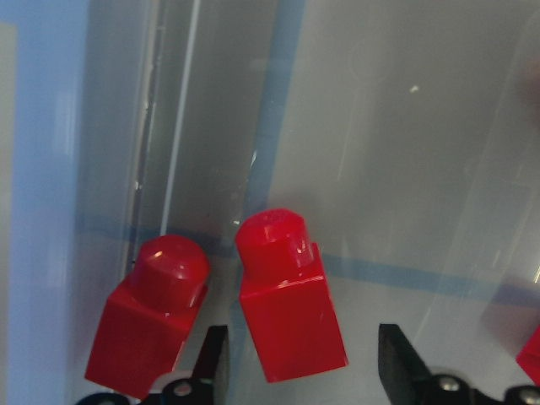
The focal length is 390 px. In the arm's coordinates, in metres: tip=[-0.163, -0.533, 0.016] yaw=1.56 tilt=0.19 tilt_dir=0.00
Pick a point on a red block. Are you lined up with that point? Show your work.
Red block: pixel (290, 315)
Going straight down, the gripper lands at: (302, 343)
Error right in the image ≈ -0.006 m
Error up in the image ≈ 0.023 m
Image right, in the arm's axes = (cos(yaw), sin(yaw)) = (cos(1.56), sin(1.56)) = (0.011, 1.000)
Image up, in the arm's axes = (-sin(yaw), cos(yaw)) = (-1.000, 0.011)
Move = error right · image right + error up · image up = -0.006 · (0.011, 1.000) + 0.023 · (-1.000, 0.011) = (-0.023, -0.006) m
Target = tip + move = (-0.163, -0.533) + (-0.023, -0.006) = (-0.186, -0.539) m
Length of the move = √((-0.023)² + (-0.006)²) = 0.024 m
Lined up (within 0.02 m)? 0.024 ≥ 0.02, so no
